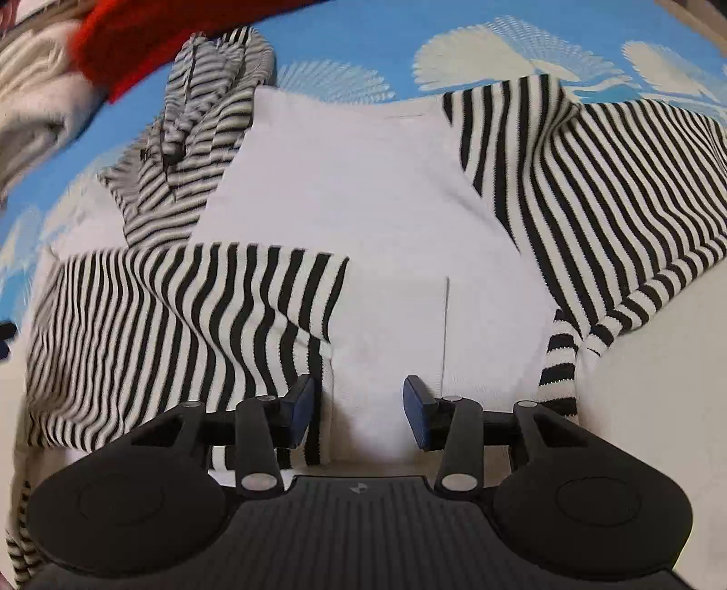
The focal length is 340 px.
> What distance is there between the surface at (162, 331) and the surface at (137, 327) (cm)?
3.1
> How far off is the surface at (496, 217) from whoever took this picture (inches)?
7.2
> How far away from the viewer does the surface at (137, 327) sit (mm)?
220
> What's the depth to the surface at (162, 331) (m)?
0.213
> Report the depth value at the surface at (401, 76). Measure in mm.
281
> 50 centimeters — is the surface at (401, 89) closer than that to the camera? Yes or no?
yes
